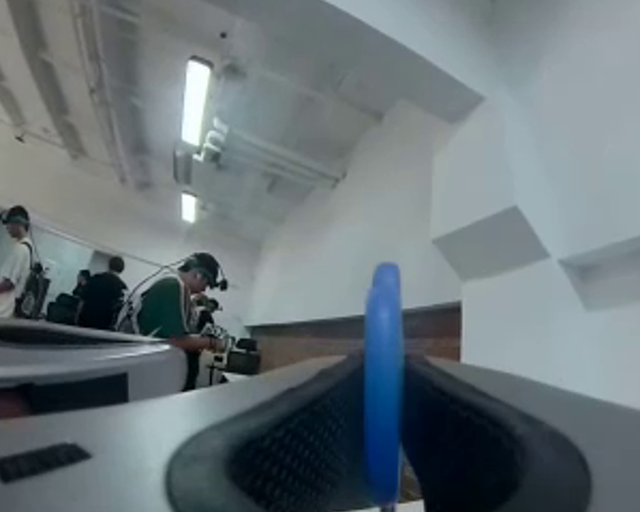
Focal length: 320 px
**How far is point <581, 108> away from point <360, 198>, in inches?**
72.8

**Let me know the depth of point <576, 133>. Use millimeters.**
791

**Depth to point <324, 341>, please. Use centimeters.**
283.5

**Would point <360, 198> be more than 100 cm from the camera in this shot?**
yep

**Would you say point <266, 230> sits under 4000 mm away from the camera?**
nope

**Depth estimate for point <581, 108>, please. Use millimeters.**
780

